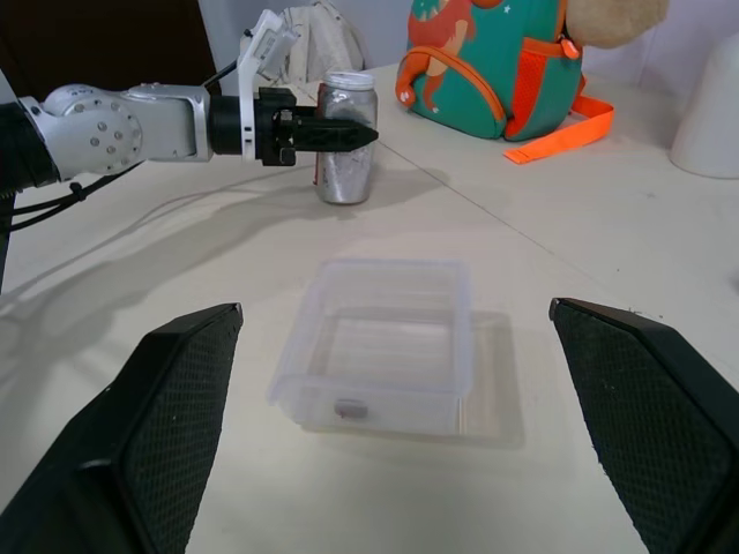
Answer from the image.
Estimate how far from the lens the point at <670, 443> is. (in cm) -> 6.5 cm
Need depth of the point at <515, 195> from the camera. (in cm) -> 45.1 cm
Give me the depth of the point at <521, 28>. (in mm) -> 470 mm
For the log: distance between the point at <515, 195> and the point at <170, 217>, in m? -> 0.344 m
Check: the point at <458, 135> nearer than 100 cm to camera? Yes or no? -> Yes
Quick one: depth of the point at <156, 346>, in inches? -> 2.8 in
